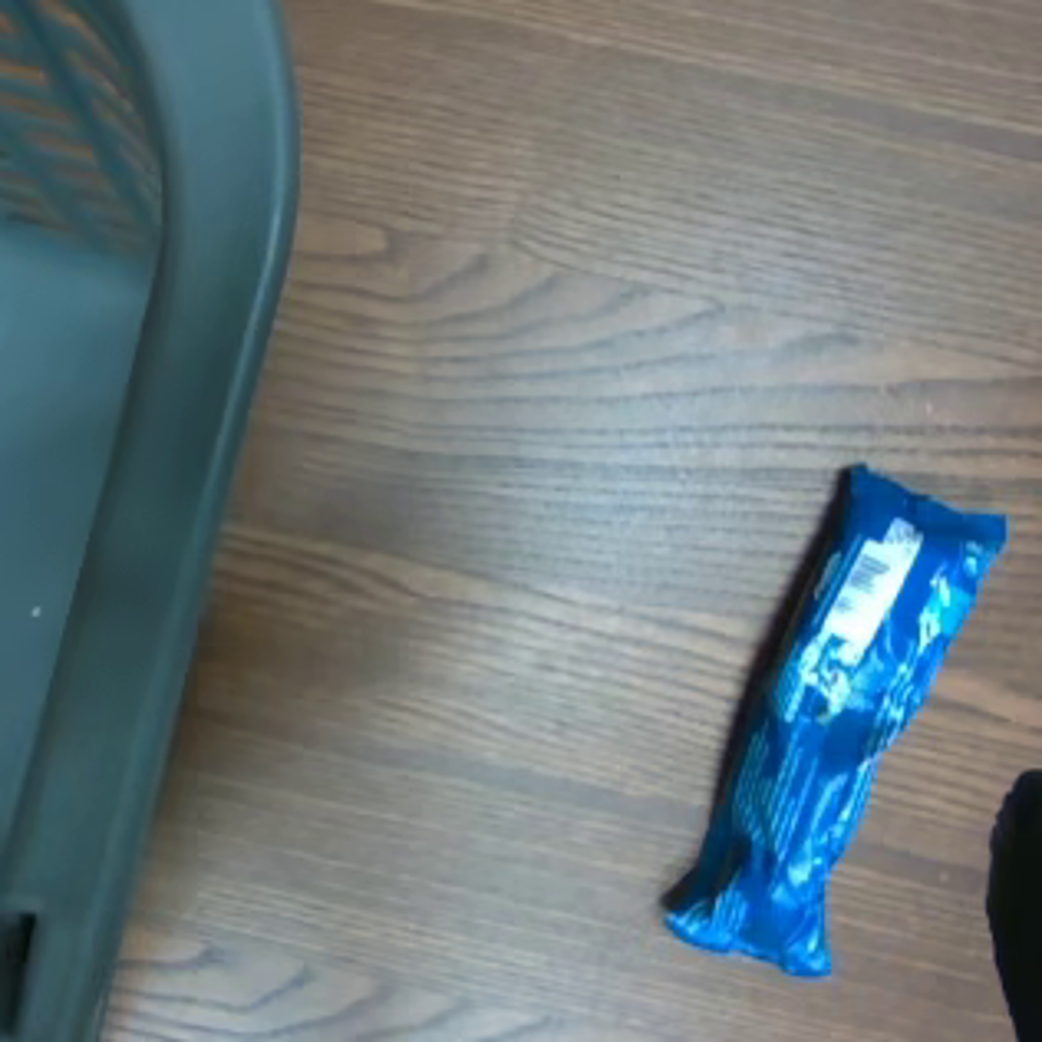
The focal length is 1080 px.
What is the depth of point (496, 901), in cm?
41.4
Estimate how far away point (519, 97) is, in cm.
41.7
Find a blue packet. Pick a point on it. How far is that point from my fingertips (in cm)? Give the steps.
Where the fingertips would meet: at (403, 831), depth ~ 9.5 cm
Blue packet: at (911, 552), depth ~ 38.5 cm
Forward = object depth - fingertip depth = 38.5 - 9.5 = 29.0 cm
Right of the fingertips ~ 18.1 cm
Down from the fingertips ~ 0.2 cm
Straight-line distance = sqrt(forward**2 + right**2 + down**2) = sqrt(29.0**2 + 18.1**2 + 0.2**2) = 34.2 cm
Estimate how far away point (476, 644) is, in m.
0.415
